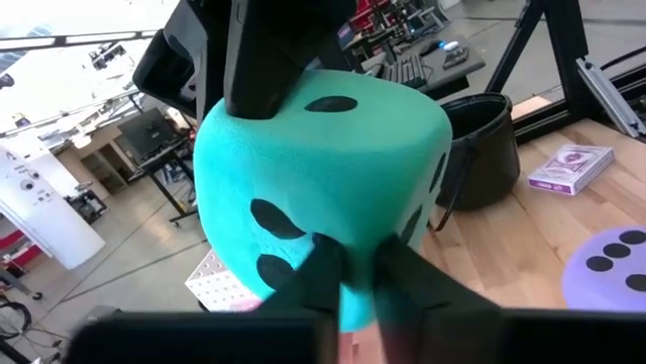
Query: What's the front-to-back distance from the surface at x=228, y=230 to the surface at x=79, y=251, relative to the camera? Report lengths in inches. Answer in JSON.
Result: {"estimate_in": 176.0}
Query: how far between the surface at x=79, y=251 and the surface at x=563, y=218
Report lengths in inches. Answer in JSON.
Result: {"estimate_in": 225.0}
Query: Between the surface at x=572, y=103 and the surface at x=563, y=218, which is at greater depth? Answer in JSON.
Result: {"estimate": "surface at x=572, y=103"}
Query: the depth at the surface at x=16, y=174? Report lengths in inches. Answer in JSON.
Result: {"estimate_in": 162.6}
Query: The surface at x=179, y=26 is it farther from camera than the surface at x=41, y=183? Answer in JSON.
Result: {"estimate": false}
Query: If I drew a straight line from the surface at x=16, y=174 to the surface at x=228, y=230, how long would it be? Report lengths in inches. Answer in JSON.
Result: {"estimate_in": 220.7}
Query: Give me the direct distance from the surface at x=572, y=103 to the surface at x=41, y=183. Report lengths in inches. Answer in JSON.
Result: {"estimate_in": 222.7}
